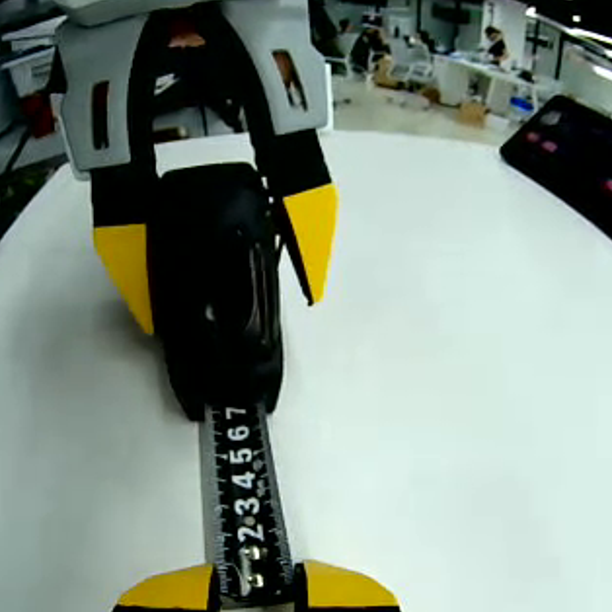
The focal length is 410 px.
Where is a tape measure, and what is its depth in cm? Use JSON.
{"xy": [246, 548], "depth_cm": 12.0}
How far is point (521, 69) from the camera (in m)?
3.08
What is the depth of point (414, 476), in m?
0.14
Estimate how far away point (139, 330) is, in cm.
21.5
